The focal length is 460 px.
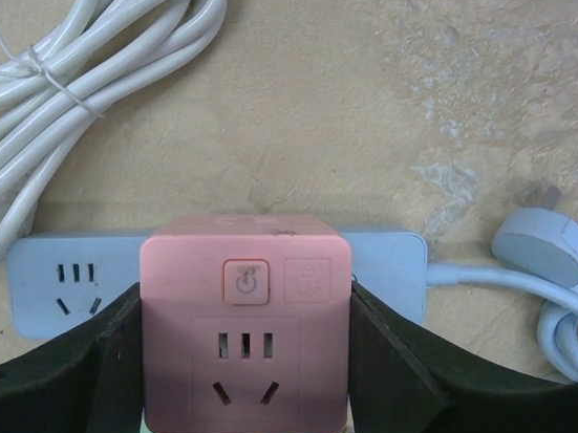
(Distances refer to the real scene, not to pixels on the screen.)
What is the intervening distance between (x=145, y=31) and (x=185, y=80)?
0.029 metres

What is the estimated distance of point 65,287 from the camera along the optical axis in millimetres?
181

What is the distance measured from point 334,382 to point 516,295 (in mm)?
137

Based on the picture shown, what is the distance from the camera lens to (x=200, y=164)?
0.670 feet

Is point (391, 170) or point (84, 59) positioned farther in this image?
point (391, 170)

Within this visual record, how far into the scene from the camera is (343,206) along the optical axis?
212 millimetres

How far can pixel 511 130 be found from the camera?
212mm

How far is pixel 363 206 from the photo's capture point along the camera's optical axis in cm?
21.3

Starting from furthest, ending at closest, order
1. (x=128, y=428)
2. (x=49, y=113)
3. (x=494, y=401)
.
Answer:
(x=49, y=113)
(x=128, y=428)
(x=494, y=401)

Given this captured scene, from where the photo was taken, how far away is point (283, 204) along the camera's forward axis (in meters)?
0.211

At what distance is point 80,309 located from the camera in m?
0.183

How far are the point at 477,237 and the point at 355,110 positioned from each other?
8.3cm

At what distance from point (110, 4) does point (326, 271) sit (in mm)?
132

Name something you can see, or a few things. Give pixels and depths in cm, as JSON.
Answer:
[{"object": "pink cube socket adapter", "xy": [245, 323], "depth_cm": 12.3}, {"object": "light-blue power strip", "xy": [52, 286], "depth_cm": 18.0}]

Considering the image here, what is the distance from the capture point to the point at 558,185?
21.8cm

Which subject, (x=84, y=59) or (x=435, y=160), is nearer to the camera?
(x=84, y=59)

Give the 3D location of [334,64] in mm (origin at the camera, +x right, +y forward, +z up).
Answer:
(19, 202, 67)

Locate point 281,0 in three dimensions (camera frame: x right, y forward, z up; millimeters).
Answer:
(-4, 196, 93)
